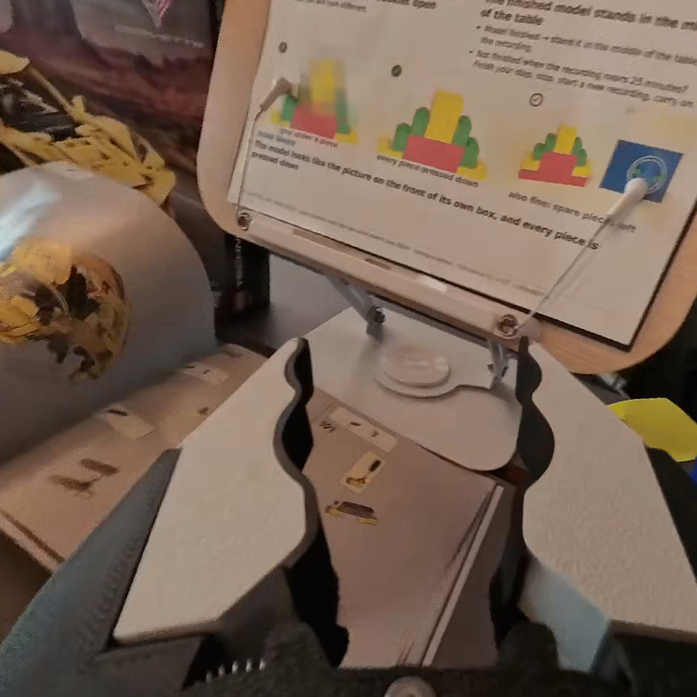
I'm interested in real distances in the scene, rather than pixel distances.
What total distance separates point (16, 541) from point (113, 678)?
0.240 meters

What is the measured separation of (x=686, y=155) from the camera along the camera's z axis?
0.204 meters

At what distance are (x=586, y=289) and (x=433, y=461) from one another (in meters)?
0.166

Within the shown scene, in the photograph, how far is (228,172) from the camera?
358 millimetres

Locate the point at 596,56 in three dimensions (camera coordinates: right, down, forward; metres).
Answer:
(0.126, -0.144, 0.225)

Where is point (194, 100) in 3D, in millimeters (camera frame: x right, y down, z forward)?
(-106, -181, 384)

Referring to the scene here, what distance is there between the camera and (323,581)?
0.806 feet

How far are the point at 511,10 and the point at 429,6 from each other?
0.048m

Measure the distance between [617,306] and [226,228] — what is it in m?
0.274

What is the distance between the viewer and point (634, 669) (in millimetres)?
48

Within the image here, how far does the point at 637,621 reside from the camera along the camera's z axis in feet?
0.173

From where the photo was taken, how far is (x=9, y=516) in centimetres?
25.8

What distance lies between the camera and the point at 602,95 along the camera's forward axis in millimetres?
224

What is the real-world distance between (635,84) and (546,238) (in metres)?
0.080

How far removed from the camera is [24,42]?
16.88 inches

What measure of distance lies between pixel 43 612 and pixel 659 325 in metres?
0.250

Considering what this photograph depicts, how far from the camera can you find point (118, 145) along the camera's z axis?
43.2cm

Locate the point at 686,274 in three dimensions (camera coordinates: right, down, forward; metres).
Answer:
(0.166, -0.036, 0.204)
